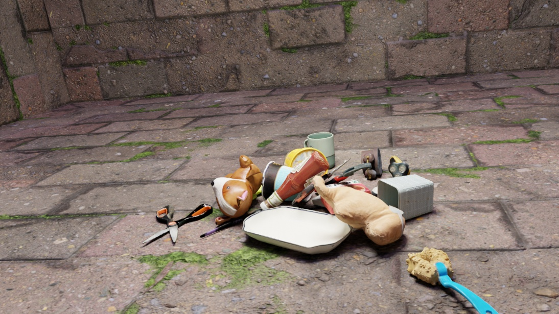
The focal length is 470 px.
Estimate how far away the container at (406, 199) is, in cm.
113.4
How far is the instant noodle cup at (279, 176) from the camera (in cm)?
127.6
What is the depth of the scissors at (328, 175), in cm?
122.1
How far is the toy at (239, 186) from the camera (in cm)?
121.4
